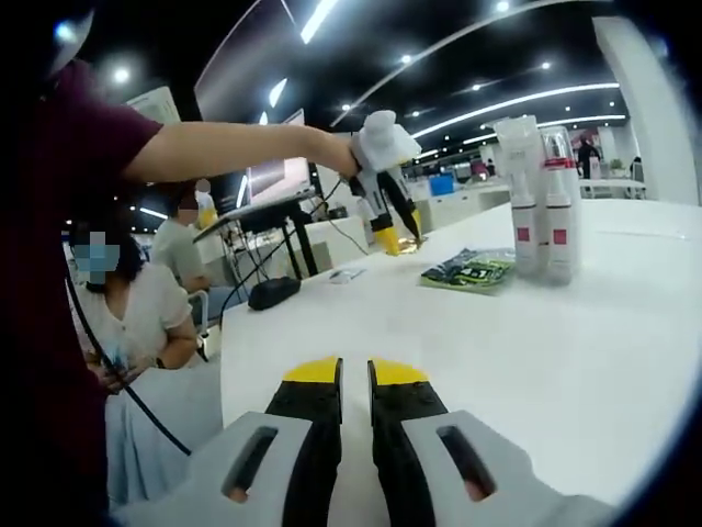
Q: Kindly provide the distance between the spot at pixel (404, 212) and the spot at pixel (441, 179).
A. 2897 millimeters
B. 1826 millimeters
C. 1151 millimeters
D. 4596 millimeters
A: A
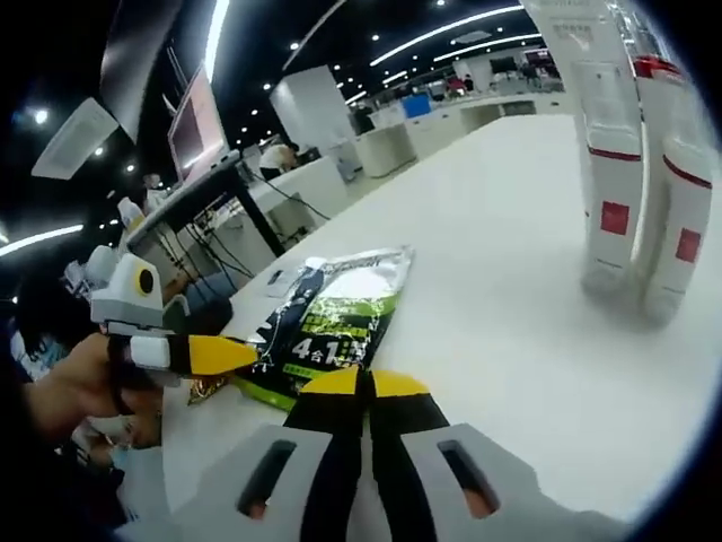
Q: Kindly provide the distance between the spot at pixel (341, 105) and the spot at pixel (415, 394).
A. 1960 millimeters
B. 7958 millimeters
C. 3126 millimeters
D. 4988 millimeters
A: D
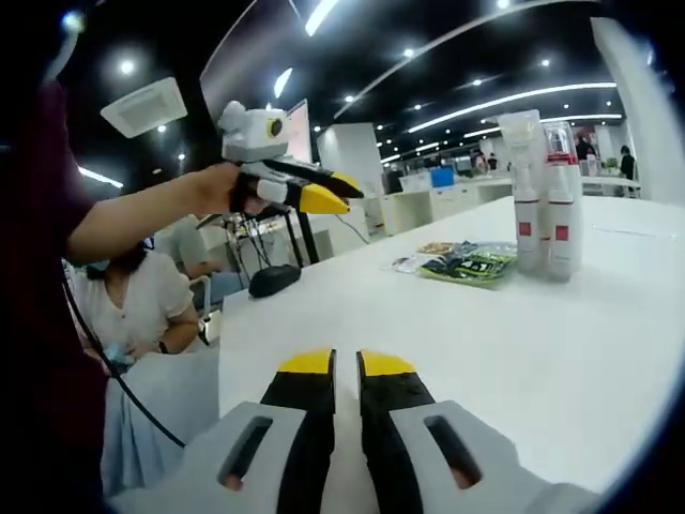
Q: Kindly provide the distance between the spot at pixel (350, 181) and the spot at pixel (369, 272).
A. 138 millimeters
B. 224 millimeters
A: A
